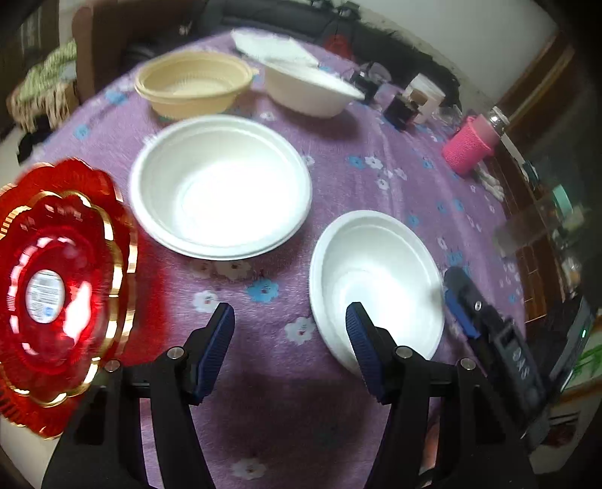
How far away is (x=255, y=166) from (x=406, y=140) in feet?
1.07

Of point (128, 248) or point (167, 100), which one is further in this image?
point (167, 100)

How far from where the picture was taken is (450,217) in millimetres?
308

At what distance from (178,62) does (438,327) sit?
0.43 meters

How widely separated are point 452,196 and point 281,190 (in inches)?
13.53

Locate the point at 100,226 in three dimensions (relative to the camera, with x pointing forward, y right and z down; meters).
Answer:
(0.124, -0.135, -0.014)

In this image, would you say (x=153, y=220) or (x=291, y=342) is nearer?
(x=153, y=220)

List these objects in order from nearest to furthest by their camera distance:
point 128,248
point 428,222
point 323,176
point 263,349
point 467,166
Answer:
point 128,248 < point 263,349 < point 323,176 < point 428,222 < point 467,166

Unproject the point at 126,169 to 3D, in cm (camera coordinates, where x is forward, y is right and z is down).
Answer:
(17.5, -15.8, -7.5)

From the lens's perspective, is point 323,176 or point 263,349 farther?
point 323,176

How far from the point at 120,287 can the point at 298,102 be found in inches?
10.65

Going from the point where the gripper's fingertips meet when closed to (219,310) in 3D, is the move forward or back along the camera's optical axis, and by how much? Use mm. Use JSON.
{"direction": "back", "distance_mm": 25}

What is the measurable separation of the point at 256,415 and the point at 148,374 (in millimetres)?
100

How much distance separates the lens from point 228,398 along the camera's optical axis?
130 millimetres

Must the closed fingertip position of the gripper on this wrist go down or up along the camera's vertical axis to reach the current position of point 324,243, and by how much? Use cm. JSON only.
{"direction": "up", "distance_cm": 3.7}

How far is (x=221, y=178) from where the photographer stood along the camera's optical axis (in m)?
0.20

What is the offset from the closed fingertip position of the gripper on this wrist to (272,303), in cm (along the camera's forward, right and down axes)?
(3.8, -1.2, 0.7)

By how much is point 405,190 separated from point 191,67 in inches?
13.94

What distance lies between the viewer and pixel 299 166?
179 mm

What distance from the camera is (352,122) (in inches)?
12.72

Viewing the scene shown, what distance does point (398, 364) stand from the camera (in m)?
0.07

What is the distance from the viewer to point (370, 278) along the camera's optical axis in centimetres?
19.9

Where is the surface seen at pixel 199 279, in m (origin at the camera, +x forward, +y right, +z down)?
(0.160, -0.065, 0.024)

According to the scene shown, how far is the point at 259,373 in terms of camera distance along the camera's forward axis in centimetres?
14.5

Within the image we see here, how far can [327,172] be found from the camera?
251mm

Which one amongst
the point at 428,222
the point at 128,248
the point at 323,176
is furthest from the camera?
the point at 428,222

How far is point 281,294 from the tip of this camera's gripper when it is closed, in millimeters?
44
